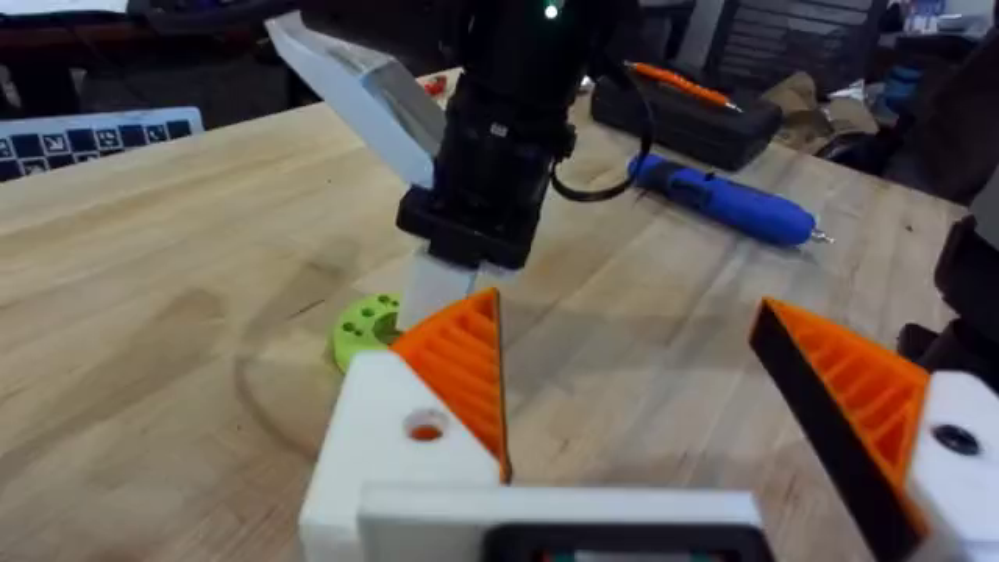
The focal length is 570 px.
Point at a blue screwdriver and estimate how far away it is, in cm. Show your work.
Position in the image: (768, 217)
Edge pixels: (639, 174), (833, 239)
Apparent size = √((833 − 639)² + (239 − 174)²) = 205 px
Real size ≈ 22.3 cm
Distance = focal length × real size / apparent size = 570 × 22.3 / 205 = 62.0 cm
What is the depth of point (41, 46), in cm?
114.0
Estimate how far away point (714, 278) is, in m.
0.534
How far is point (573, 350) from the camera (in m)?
0.425
